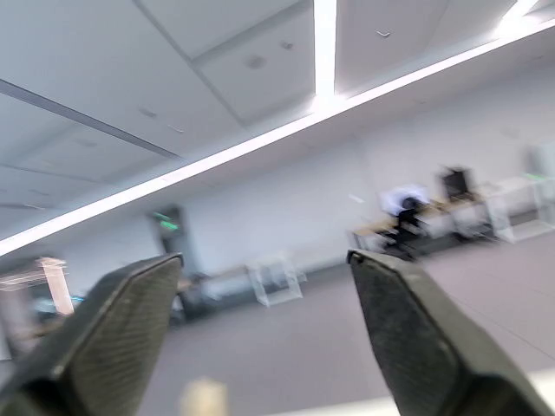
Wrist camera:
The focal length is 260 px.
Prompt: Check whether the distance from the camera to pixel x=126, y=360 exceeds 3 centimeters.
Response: Yes

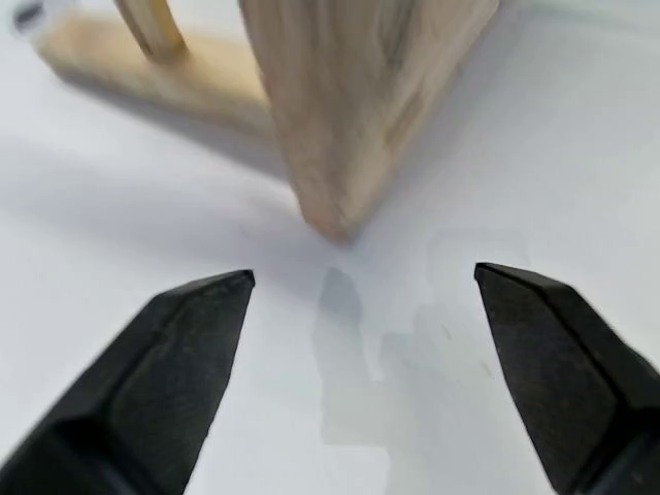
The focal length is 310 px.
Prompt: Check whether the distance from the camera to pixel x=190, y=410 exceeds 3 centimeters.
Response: Yes

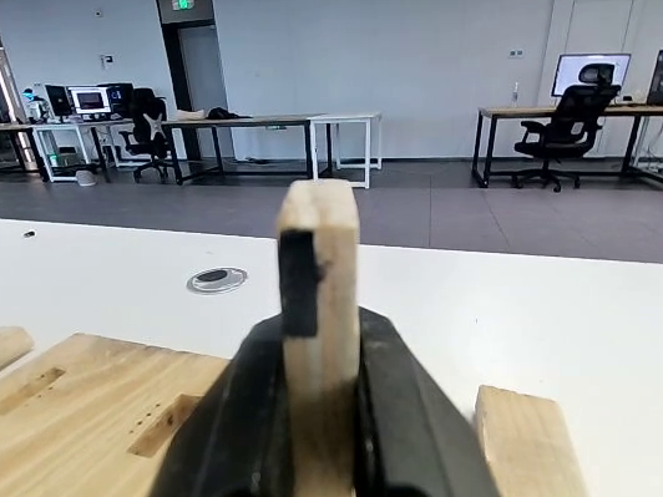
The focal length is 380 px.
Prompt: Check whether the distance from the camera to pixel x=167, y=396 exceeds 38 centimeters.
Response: No

